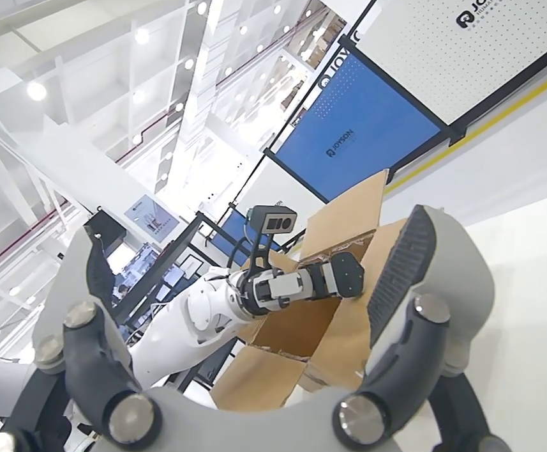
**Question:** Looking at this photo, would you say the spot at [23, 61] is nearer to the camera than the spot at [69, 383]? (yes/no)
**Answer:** No

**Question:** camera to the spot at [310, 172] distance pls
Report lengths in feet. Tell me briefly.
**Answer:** The spot at [310, 172] sits 10.6 ft from the camera.

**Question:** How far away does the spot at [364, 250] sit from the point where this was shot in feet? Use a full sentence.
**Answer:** Seen from the camera, the spot at [364, 250] lies at a depth of 1.9 ft.

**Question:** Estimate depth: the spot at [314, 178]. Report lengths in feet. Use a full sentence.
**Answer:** Measured from the camera, the spot at [314, 178] is 10.8 ft away.

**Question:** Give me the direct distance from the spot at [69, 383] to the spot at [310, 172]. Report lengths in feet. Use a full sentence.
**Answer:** The estimated distance from the spot at [310, 172] to the spot at [69, 383] is 10.7 ft.

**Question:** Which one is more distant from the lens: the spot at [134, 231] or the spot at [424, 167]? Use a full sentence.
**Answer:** Of the spot at [134, 231] and the spot at [424, 167], the more remote from the camera is the spot at [134, 231].

